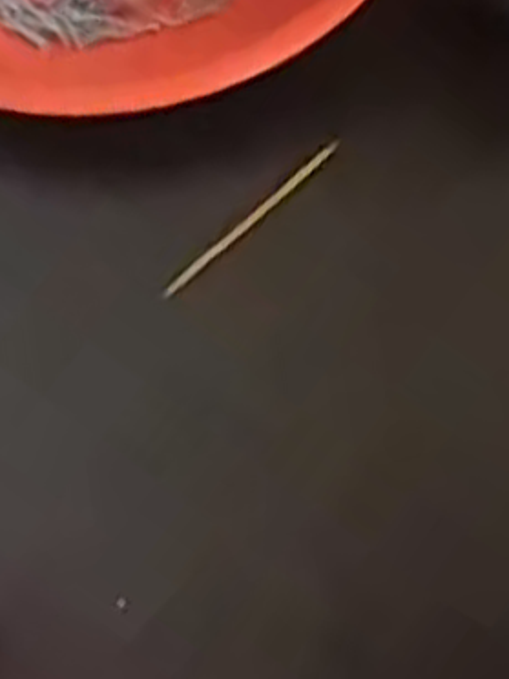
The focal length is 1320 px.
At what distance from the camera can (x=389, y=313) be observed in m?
0.41

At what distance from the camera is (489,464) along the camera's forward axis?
406mm

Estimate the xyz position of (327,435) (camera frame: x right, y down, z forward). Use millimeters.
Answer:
(22, 29, 405)

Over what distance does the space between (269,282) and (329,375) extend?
0.112 ft

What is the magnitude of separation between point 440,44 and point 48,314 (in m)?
0.14

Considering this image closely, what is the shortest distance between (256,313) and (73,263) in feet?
0.18

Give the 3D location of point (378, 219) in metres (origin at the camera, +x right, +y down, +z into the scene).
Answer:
(0.038, -0.037, 0.404)

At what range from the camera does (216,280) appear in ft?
1.32

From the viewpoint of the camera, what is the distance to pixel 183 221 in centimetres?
39.8

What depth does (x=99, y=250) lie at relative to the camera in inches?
15.51

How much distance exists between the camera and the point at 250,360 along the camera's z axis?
15.91 inches

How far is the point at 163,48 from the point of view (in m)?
0.37

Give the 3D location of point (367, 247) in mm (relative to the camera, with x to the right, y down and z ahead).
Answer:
(35, -28, 405)

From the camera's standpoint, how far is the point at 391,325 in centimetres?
40.7

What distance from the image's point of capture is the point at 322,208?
0.40m

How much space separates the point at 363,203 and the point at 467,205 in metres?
0.03

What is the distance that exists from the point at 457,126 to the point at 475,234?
0.03 metres

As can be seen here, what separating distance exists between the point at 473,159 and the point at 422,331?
5.5cm
